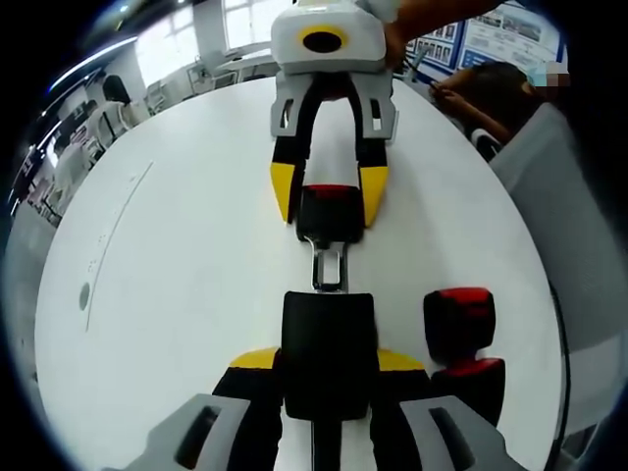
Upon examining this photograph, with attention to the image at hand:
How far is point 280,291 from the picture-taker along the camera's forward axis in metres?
0.144

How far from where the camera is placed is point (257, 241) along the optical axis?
0.541 ft

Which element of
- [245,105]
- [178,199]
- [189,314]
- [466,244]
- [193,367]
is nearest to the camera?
[193,367]

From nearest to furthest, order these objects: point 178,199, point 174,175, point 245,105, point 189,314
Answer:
point 189,314 < point 178,199 < point 174,175 < point 245,105

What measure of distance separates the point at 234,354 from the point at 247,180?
0.170 meters

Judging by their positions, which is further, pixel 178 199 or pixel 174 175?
pixel 174 175

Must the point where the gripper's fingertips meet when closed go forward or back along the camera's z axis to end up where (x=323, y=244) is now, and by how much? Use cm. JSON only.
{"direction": "forward", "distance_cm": 3.6}

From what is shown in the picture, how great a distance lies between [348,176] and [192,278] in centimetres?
17.6

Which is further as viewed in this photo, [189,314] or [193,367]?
[189,314]

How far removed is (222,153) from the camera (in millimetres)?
235

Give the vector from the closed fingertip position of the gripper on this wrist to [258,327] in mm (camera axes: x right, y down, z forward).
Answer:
(-48, -6, 16)

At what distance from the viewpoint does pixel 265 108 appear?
30.5 cm

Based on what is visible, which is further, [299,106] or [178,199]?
[178,199]

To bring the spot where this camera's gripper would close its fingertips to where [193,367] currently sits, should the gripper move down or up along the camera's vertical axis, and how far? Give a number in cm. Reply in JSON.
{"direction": "down", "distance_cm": 2.8}

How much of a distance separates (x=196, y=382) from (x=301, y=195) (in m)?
0.165

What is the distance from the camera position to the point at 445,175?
20.8cm

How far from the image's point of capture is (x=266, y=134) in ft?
0.821

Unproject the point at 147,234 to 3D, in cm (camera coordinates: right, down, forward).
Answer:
(-20.1, -2.0, 17.4)

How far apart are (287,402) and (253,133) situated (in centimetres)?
31.2

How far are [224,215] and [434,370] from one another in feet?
0.719

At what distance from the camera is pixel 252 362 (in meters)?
0.084

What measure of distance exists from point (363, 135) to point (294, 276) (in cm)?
11.6

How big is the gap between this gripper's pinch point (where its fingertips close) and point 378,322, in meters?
0.039

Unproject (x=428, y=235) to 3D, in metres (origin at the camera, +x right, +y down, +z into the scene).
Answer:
(0.093, -0.014, 0.166)

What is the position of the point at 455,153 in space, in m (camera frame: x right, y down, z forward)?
(0.195, -0.143, 0.234)

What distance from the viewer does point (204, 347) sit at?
12.3cm

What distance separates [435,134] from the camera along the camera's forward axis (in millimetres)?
257
